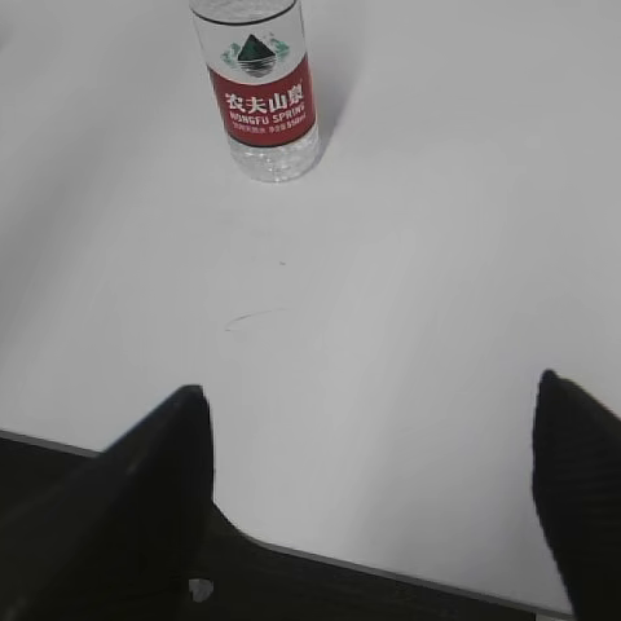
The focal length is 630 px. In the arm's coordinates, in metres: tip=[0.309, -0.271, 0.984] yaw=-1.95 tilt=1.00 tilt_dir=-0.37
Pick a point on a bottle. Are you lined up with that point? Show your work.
Bottle: at (261, 91)
Going straight down, the gripper lands at: (374, 596)
Gap right in the picture ≈ -0.062 m
Gap up in the picture ≈ 0.263 m
Picture right, in the arm's axes = (cos(yaw), sin(yaw)) = (cos(-1.95), sin(-1.95)) = (-0.370, -0.929)
Picture up, in the arm's axes = (-sin(yaw), cos(yaw)) = (0.929, -0.370)
Move = gap right × picture right + gap up × picture up = -0.062 × (-0.370, -0.929) + 0.263 × (0.929, -0.370) = (0.267, -0.040) m
Target = tip + move = (0.309, -0.271) + (0.267, -0.040) = (0.576, -0.311) m
Length of the move = √(0.267² + (-0.040)²) = 0.270 m
Lined up (within 0.02 m)? 0.270 ≥ 0.02, so no
